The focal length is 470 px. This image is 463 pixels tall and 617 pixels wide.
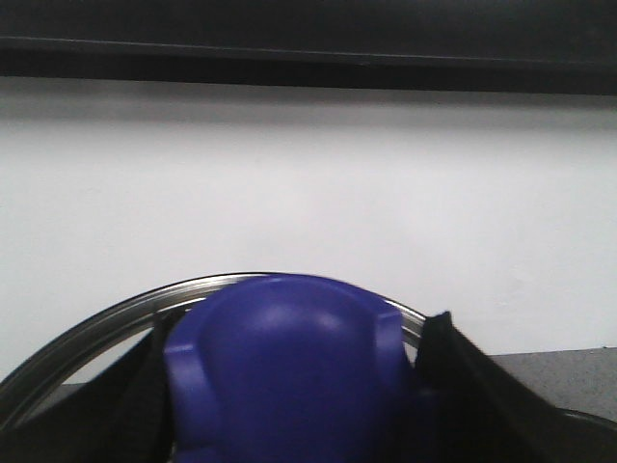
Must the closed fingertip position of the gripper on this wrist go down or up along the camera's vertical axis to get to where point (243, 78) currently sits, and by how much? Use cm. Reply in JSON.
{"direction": "up", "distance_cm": 11.3}

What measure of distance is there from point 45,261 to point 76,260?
0.077 ft

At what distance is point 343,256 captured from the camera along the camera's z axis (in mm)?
436

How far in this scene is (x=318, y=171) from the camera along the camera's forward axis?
0.394 m

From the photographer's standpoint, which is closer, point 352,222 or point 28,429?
point 28,429

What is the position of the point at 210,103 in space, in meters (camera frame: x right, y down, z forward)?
(-0.073, -0.081, 0.355)

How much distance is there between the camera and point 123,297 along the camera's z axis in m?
0.421

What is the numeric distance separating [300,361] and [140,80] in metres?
0.224

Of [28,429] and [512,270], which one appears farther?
[512,270]

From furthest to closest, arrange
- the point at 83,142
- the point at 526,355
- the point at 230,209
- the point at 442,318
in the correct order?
1. the point at 526,355
2. the point at 230,209
3. the point at 83,142
4. the point at 442,318

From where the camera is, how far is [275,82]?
0.291 m

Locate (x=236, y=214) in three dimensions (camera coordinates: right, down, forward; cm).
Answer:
(-6.1, 0.2, 40.0)

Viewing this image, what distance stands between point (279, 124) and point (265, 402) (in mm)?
288

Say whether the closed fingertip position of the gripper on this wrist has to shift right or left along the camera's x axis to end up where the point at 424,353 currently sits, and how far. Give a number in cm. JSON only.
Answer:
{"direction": "right", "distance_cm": 2.7}

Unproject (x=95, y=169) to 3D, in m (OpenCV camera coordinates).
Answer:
(-0.162, -0.033, 0.363)

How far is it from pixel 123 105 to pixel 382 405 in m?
0.309

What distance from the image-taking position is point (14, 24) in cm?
25.6

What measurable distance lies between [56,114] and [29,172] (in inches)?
2.01

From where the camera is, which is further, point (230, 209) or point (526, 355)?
point (526, 355)

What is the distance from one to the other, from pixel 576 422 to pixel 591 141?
0.418 m

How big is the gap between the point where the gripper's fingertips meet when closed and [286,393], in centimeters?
1.2

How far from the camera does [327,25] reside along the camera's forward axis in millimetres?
289

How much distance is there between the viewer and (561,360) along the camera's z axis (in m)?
0.524

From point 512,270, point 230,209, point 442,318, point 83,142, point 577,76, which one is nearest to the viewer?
point 442,318

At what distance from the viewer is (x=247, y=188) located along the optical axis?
15.38 inches

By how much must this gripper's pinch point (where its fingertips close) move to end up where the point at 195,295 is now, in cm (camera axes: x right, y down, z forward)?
(-4.0, -0.4, 5.3)

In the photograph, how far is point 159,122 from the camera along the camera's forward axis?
0.355m
